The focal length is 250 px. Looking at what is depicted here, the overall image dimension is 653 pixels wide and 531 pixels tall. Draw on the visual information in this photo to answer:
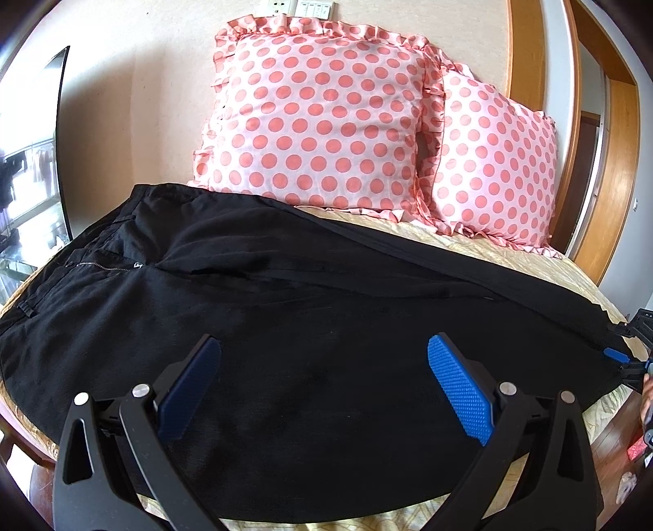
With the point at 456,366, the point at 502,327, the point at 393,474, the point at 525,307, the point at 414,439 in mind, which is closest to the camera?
the point at 456,366

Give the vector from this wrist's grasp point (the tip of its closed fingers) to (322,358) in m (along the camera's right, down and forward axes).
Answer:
(-0.002, 0.033, 0.048)

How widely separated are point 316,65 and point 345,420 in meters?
0.54

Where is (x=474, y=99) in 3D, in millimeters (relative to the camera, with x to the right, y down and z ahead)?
(325, -367, 384)

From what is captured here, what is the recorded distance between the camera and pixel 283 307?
21.8cm

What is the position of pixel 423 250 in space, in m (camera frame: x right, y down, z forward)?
(0.136, -0.024, 0.331)

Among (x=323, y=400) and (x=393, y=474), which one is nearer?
(x=393, y=474)

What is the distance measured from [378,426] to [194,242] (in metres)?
0.26

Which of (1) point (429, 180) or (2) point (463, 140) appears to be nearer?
(2) point (463, 140)

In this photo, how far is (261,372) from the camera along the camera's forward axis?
0.527 feet

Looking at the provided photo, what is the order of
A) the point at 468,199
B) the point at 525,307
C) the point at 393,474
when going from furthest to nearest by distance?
the point at 468,199 > the point at 525,307 > the point at 393,474

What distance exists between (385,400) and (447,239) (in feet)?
1.20

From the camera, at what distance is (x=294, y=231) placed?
0.34 metres

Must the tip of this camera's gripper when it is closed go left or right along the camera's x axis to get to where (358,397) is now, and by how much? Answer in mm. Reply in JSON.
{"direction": "right", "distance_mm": 22}

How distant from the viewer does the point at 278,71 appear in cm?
37.1

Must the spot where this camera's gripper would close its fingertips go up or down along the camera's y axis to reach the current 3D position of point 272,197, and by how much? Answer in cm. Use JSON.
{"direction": "up", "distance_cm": 16.6}

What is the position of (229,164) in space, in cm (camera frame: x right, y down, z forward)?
(-18.3, -19.6, 42.4)

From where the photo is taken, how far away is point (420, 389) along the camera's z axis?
0.16 metres

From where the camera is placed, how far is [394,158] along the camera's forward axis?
0.44 meters

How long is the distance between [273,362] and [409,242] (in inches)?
10.01

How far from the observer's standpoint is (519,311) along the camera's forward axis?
0.819 ft

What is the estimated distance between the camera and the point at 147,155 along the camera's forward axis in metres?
0.51

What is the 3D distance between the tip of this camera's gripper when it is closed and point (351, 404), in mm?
62

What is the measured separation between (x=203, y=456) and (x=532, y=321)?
0.36 meters

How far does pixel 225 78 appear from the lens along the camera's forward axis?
408 millimetres

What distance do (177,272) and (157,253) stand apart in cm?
5.3

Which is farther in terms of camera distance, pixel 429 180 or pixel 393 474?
pixel 429 180
